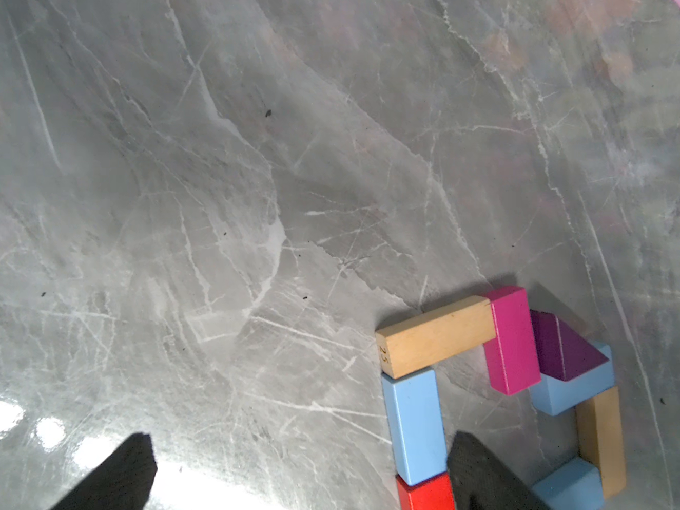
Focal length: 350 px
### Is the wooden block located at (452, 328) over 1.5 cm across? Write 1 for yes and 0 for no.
1

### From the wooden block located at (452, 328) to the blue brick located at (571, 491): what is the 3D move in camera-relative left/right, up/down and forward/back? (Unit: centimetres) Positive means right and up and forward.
(9.7, -11.3, 3.0)

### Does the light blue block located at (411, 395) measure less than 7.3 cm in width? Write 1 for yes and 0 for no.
1

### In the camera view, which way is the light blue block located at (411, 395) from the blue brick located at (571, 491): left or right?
left

